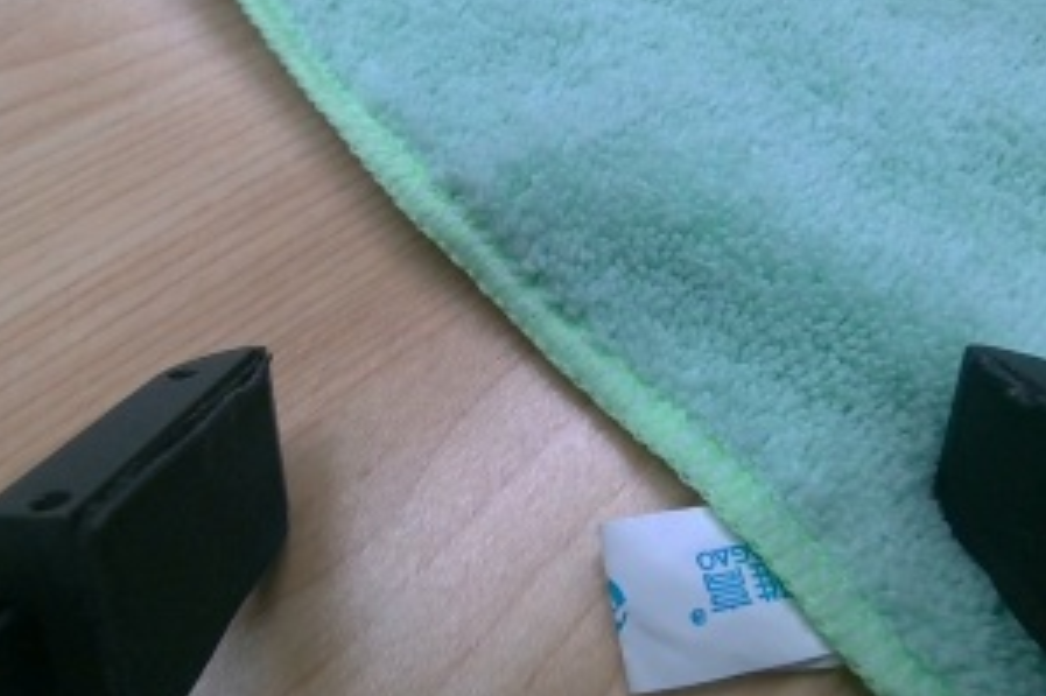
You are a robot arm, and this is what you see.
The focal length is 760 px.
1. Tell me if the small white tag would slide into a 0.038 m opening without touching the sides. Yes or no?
yes
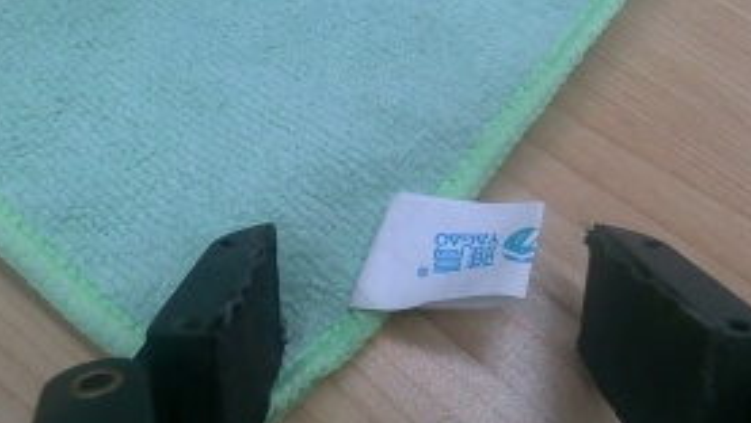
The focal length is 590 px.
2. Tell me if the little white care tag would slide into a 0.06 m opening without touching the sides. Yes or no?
yes
